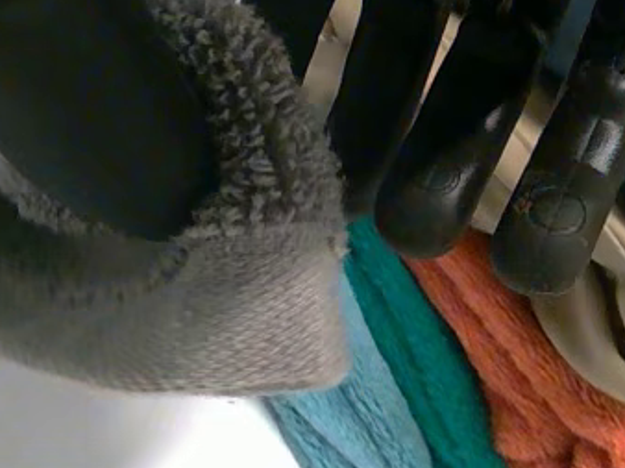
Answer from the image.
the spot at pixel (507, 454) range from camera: 265 millimeters.
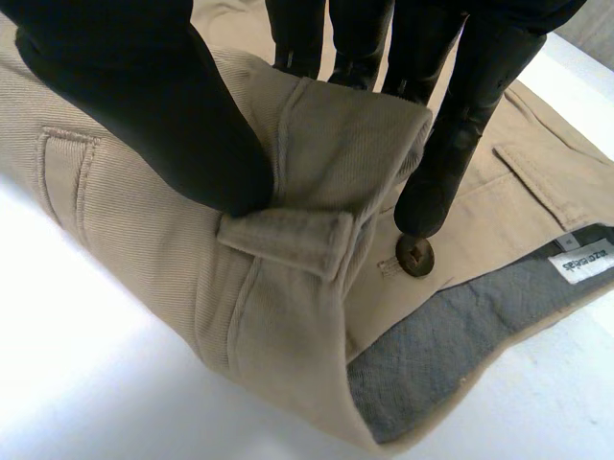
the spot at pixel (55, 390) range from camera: 110 millimeters.
